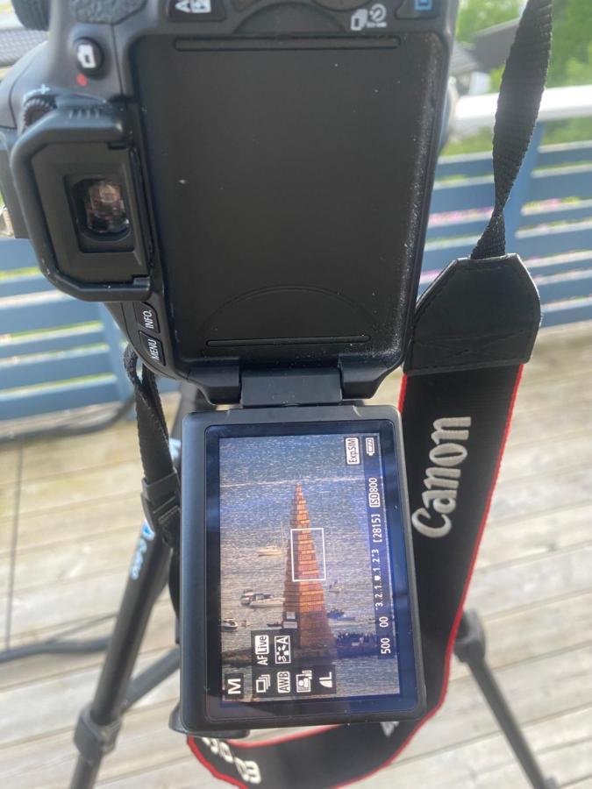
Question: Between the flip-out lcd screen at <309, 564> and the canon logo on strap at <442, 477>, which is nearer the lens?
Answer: The flip-out lcd screen.

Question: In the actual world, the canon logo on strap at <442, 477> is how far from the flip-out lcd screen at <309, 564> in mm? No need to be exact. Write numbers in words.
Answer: Seventy-four millimetres.

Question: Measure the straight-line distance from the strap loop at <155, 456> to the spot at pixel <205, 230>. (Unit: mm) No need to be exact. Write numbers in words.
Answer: Seventy-one millimetres.

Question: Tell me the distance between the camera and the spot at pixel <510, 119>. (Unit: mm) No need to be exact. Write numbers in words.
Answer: Two hundred twenty-six millimetres.

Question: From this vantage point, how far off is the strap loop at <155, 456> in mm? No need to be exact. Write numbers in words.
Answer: Two hundred sixty millimetres.

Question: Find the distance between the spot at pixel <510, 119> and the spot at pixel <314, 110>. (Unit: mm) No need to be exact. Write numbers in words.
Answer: Fifty-one millimetres.

